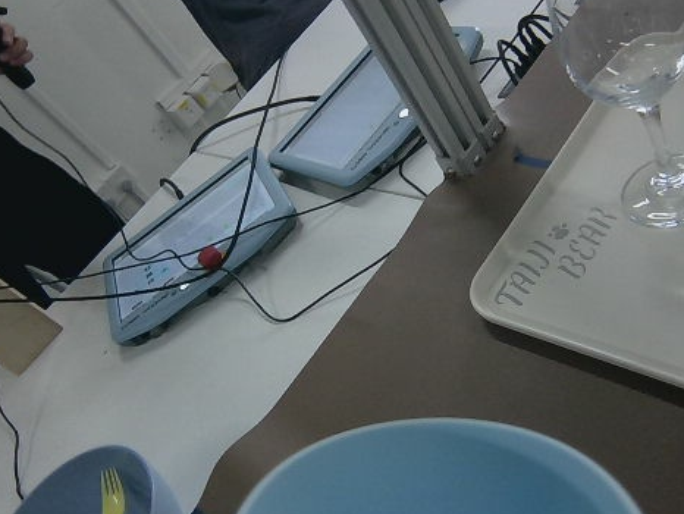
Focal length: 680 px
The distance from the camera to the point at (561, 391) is 0.429 meters.
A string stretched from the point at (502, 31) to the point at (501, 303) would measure 0.562 meters.
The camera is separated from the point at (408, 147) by 0.862 meters.
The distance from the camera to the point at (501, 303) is 0.496 meters.
